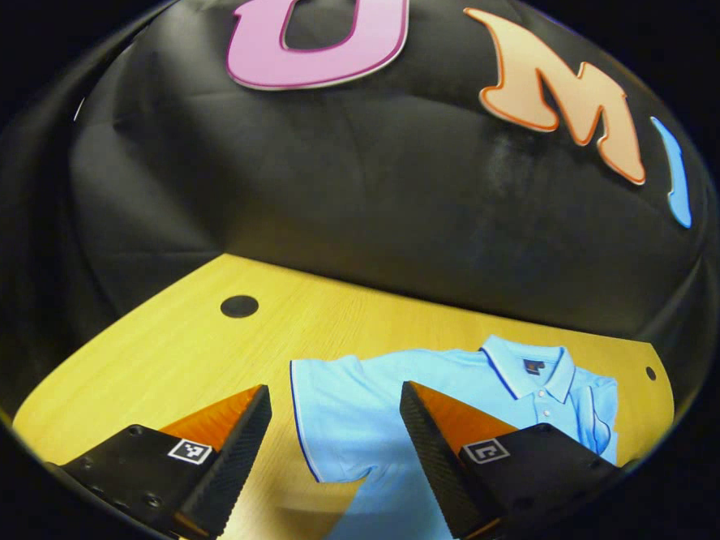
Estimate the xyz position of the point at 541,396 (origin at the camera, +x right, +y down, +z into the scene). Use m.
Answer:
(0.225, 0.167, 0.220)

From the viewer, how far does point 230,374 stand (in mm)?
211

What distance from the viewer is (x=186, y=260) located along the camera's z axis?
0.411m

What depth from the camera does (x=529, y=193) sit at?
0.897 feet

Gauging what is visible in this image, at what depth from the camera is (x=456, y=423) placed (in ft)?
0.297

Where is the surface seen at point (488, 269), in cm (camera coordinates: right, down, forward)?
(18.6, -0.2, 34.3)

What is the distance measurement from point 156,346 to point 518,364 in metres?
0.449

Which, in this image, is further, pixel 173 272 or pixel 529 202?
pixel 173 272

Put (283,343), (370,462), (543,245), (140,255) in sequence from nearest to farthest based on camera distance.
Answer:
(370,462) → (283,343) → (543,245) → (140,255)

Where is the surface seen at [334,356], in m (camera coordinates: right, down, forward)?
(-0.026, 0.105, 0.262)

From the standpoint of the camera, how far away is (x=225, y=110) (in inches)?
10.34

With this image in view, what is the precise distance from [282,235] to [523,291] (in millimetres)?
385

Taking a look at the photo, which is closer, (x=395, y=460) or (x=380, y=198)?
(x=395, y=460)

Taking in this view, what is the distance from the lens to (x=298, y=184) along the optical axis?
0.322 m

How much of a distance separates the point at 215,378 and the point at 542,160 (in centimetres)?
47.3

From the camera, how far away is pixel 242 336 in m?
0.264

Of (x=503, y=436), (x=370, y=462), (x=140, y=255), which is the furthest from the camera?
(x=140, y=255)

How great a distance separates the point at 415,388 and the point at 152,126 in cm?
54.9

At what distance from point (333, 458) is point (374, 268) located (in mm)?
287

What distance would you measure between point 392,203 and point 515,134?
20.0 centimetres

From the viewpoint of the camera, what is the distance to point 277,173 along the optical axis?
1.034 ft

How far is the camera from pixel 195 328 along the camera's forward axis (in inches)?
10.09

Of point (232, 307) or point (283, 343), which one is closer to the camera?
point (283, 343)
